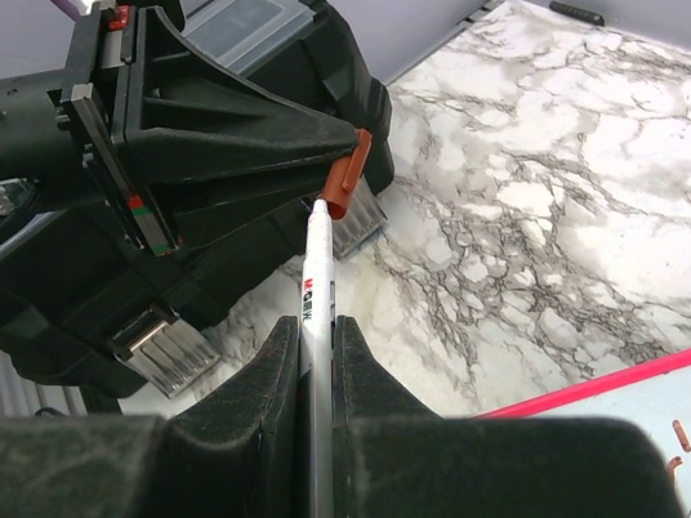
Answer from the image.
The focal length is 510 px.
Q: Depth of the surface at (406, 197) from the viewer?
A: around 55.5 centimeters
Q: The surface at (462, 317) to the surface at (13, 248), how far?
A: around 36.7 centimeters
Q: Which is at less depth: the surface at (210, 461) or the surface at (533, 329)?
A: the surface at (210, 461)
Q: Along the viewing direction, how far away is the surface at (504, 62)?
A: around 63.1 centimeters
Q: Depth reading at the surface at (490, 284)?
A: around 46.5 centimeters
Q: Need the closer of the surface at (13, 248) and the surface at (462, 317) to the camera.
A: the surface at (13, 248)
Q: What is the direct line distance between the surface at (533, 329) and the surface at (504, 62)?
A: around 36.8 centimeters
